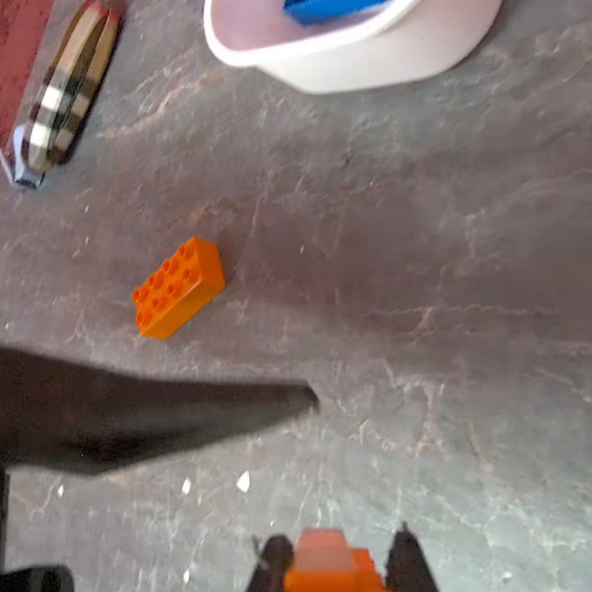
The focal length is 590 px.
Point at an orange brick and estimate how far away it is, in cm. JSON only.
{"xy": [185, 281], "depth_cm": 36.0}
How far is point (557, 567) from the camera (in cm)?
21.0
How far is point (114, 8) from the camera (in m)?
0.570
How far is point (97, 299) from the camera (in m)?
0.459
